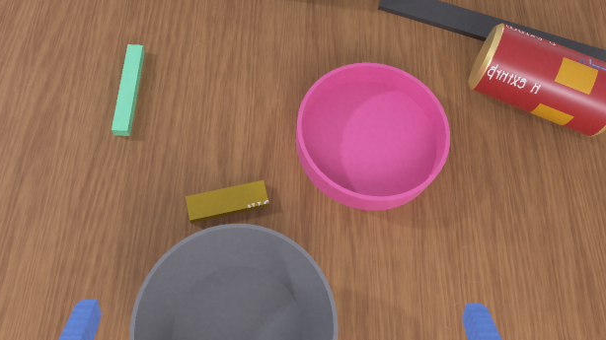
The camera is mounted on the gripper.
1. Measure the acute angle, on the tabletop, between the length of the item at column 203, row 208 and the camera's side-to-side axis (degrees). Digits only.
14
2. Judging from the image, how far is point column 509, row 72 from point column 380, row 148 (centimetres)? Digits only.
13.1
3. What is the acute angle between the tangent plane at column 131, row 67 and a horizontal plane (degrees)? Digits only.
0
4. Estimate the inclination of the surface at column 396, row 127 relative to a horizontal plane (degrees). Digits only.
0
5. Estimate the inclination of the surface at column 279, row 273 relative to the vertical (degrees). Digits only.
22
